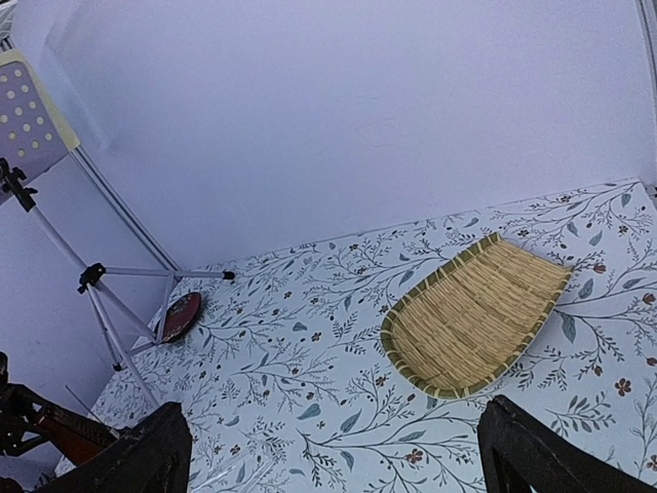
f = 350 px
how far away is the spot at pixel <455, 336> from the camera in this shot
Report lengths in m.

0.366 m

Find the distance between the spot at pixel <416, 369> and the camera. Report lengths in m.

0.339 m

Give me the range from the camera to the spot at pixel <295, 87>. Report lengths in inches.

19.5 in

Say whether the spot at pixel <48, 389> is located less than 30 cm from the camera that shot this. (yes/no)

no

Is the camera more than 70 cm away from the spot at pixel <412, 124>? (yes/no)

no

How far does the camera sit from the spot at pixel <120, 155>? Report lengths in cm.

75.4 cm

